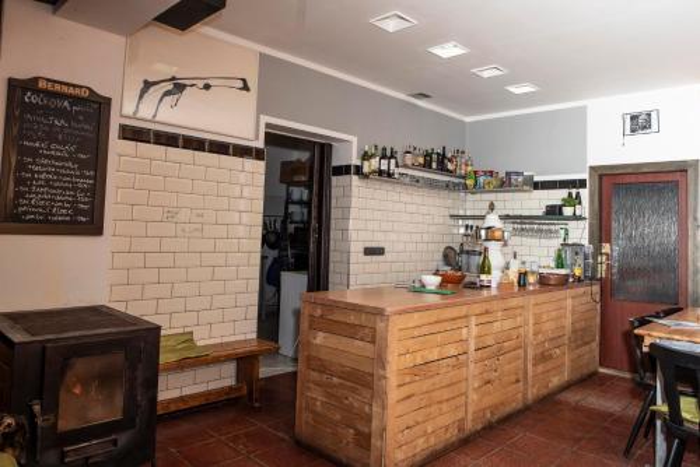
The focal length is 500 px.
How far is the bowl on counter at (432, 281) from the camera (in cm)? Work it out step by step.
Endpoints: (420, 280), (441, 280)
True size ≈ 14.9 cm
Size in the image = 441 - 420 = 21 px
Depth = focal length · true size / size in the image = 500 · 14.9 / 21 = 354.8 cm
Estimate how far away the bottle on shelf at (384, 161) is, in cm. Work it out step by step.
Endpoints: (384, 146), (383, 176)
True size ≈ 29.5 cm
Size in the image = √((384 - 383)² + (176 - 146)²) = 30 px
Depth = focal length · true size / size in the image = 500 · 29.5 / 30 = 491.7 cm
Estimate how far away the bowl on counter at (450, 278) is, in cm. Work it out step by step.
Endpoints: (436, 274), (464, 274)
True size ≈ 21.6 cm
Size in the image = 464 - 436 = 28 px
Depth = focal length · true size / size in the image = 500 · 21.6 / 28 = 385.7 cm
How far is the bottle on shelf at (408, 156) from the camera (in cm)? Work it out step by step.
Endpoints: (407, 145), (407, 166)
True size ≈ 22.3 cm
Size in the image = 166 - 145 = 21 px
Depth = focal length · true size / size in the image = 500 · 22.3 / 21 = 531.0 cm
